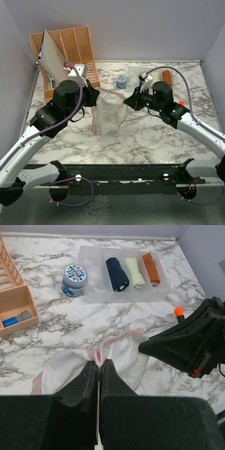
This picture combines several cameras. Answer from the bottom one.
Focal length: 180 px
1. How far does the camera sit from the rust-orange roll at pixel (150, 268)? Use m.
0.638
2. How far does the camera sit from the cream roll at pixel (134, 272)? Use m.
0.615
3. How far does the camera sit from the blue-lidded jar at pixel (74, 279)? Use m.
0.490
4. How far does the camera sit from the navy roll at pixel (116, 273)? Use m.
0.575
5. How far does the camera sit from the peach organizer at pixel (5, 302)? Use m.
0.430
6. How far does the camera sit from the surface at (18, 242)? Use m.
0.554
